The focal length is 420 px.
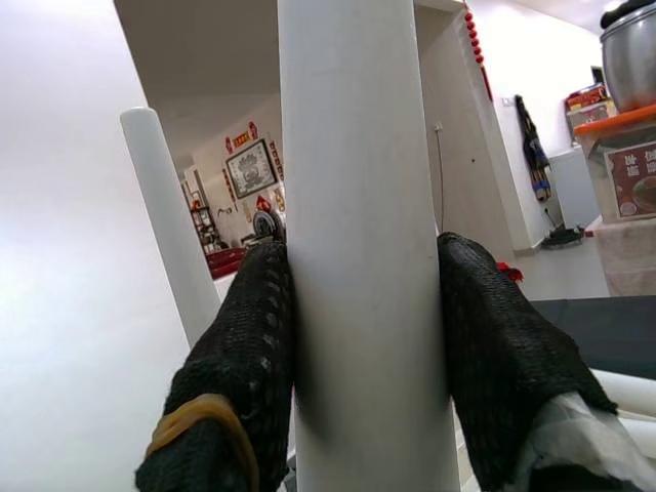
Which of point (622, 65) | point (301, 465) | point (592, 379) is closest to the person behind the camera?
point (592, 379)

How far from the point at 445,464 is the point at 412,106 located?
0.071 metres

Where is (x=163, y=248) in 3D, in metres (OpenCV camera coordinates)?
(-0.127, 0.011, 0.310)

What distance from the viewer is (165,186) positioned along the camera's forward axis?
11.93 inches

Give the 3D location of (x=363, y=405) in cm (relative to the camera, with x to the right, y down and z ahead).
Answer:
(0.6, 3.1, 7.5)

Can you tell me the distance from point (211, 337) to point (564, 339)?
53 mm

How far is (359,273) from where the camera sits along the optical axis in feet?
0.249

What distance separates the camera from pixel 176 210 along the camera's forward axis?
1.005ft

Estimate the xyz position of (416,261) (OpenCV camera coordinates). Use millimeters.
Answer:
(16, 5, 78)

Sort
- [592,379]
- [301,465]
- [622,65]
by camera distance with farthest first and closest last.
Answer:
[622,65] → [301,465] → [592,379]

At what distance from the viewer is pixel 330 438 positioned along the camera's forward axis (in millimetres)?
78

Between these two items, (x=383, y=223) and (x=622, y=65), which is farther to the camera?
(x=622, y=65)

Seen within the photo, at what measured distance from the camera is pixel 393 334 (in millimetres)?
75

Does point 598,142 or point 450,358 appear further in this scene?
point 598,142

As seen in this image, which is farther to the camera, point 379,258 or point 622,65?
point 622,65

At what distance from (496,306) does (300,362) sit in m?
0.038

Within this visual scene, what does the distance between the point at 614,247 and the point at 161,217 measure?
112.6cm

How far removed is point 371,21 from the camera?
0.078 m

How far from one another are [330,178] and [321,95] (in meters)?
0.016

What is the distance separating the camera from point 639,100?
1.015 meters

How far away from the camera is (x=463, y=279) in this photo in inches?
3.04

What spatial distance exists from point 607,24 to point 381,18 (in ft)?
4.283

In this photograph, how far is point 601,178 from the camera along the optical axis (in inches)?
41.83
